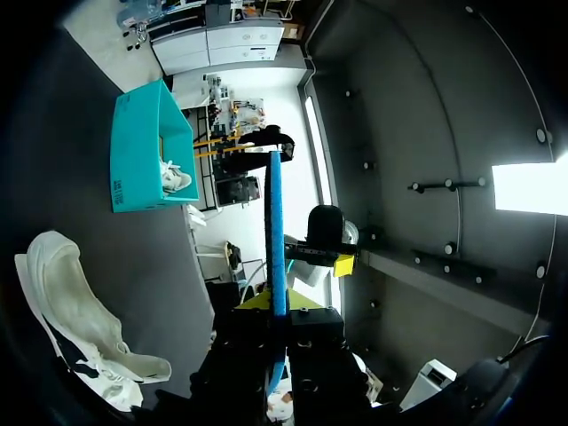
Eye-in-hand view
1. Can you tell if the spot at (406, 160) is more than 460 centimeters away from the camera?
No
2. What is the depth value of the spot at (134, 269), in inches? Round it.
13 inches
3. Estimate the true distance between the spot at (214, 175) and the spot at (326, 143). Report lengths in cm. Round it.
190 centimeters
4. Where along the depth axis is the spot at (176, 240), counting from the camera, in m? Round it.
0.68 meters
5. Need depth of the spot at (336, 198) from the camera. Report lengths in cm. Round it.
313 centimeters
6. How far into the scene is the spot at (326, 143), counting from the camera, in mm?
2971 millimeters
